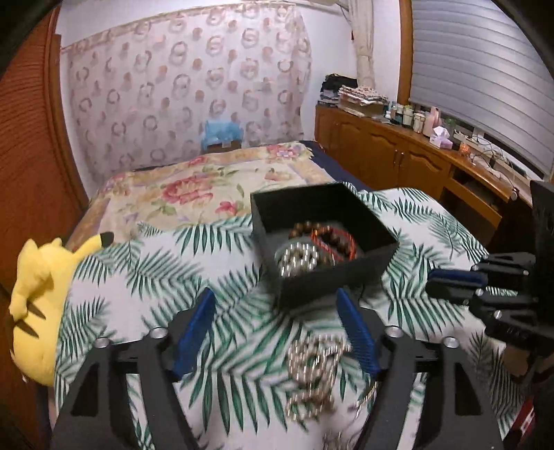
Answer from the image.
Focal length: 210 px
Find the real distance, not the image one, between the point at (x=255, y=369) and the point at (x=330, y=305). A rough figure will do. Write numbers in words.
Answer:
four inches
In three-dimensional space, how far apart are the point at (x=186, y=296) and the point at (x=408, y=288)? A rough figure will do. Write numbers in words.
Answer:
ten inches
Depth reading at the point at (x=186, y=296)? A rough figure will do. Write numbers in words.
Answer:
eight inches
How much distance separates the camera from the point at (x=255, y=369)? A rough figure will do. Write numbers in words.
Answer:
six inches
How much distance separates the camera from the point at (x=227, y=159)? A rough figure will do. Write numbers in words.
Answer:
forty-eight inches
From this vantage point, how far off is the point at (x=408, y=288)? A rough figure will do. Write numbers in words.
Answer:
nine inches
Determine whether the point at (x=265, y=390) or the point at (x=410, y=276) is closer to the camera.
Answer:
the point at (x=265, y=390)
